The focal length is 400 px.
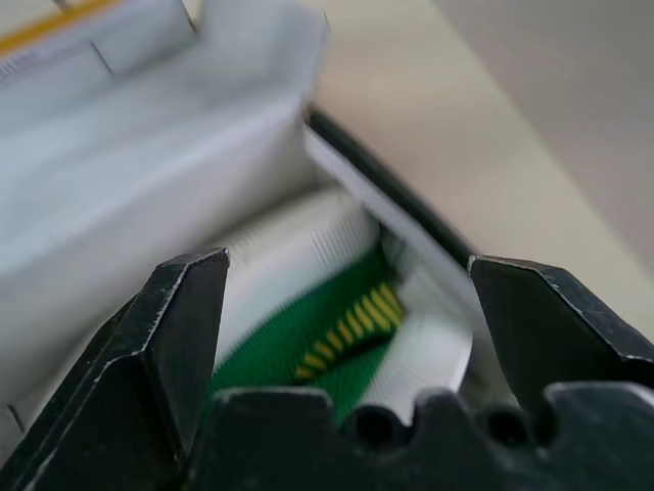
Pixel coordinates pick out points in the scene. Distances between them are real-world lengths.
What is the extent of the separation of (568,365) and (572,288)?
0.013 metres

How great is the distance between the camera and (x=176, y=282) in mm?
71

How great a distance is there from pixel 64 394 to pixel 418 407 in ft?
0.162

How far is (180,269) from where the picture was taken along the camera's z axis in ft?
0.248

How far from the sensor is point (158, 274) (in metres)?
0.074

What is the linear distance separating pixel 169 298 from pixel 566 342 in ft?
0.218

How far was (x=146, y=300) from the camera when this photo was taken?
0.220ft

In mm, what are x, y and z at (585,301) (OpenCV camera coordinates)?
(44, 9, 67)

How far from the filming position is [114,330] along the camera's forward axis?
0.062 meters

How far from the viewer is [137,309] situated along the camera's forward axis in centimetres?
6.5

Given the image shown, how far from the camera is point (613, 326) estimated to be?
0.062 m

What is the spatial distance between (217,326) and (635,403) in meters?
0.073

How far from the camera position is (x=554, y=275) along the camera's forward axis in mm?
74

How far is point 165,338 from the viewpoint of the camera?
0.062 metres

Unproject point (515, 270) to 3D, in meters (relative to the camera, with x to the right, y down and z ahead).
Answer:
(0.040, 0.005, 0.082)

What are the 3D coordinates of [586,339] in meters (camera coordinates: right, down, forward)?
(0.041, 0.015, 0.063)

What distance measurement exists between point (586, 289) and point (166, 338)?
7.2 cm
